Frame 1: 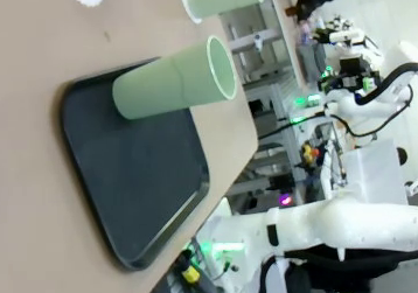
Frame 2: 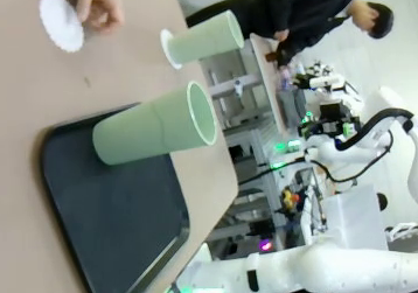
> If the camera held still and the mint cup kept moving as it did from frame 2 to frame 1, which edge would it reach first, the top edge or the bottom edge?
the top edge
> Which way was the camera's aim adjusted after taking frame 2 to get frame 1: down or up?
down
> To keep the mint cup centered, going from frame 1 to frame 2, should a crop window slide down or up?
down
